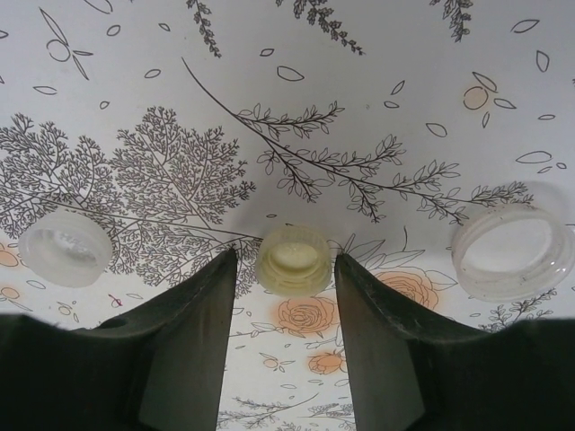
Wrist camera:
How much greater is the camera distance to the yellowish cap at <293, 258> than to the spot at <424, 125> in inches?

roughly 1.1 inches

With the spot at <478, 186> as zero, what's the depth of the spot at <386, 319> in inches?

roughly -1.9 inches

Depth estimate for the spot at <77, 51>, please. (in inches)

roughly 4.3 inches

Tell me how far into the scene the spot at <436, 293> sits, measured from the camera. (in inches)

roughly 6.2 inches

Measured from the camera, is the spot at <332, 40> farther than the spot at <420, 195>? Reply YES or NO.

NO

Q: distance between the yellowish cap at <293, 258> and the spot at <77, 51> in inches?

roughly 4.0 inches

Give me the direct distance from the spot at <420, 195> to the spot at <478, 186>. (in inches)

roughly 0.8 inches

